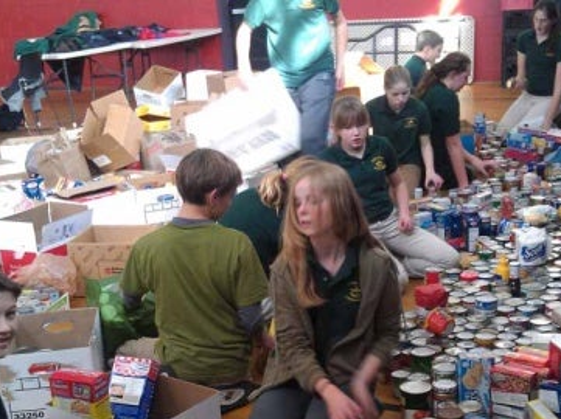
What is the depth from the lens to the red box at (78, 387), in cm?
279.1
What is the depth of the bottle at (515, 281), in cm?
411.7
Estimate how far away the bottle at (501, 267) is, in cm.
426.4
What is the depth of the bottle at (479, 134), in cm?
697.3
